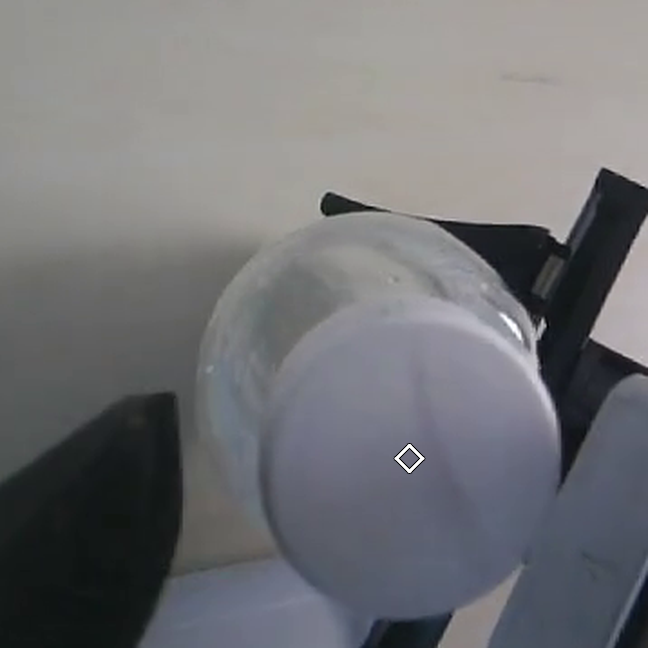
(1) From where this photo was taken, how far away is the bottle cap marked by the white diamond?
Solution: Its depth is about 12 cm.
